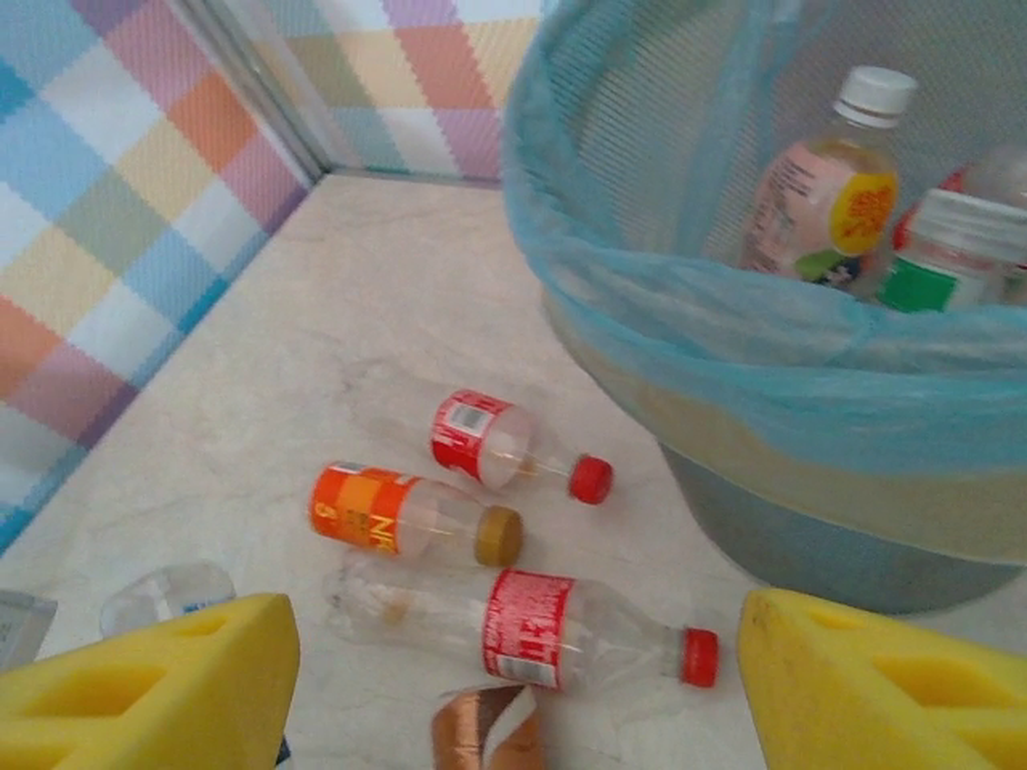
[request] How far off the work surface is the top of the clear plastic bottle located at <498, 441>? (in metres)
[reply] 0.063
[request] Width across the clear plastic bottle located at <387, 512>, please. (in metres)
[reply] 0.055
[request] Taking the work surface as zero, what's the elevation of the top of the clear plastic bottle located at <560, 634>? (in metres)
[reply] 0.059
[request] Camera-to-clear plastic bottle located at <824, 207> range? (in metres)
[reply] 0.312
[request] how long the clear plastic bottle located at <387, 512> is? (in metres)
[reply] 0.155
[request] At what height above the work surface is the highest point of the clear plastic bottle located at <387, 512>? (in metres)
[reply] 0.063
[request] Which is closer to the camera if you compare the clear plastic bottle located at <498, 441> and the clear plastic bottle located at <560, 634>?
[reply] clear plastic bottle located at <560, 634>
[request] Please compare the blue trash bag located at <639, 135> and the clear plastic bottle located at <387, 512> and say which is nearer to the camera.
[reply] blue trash bag
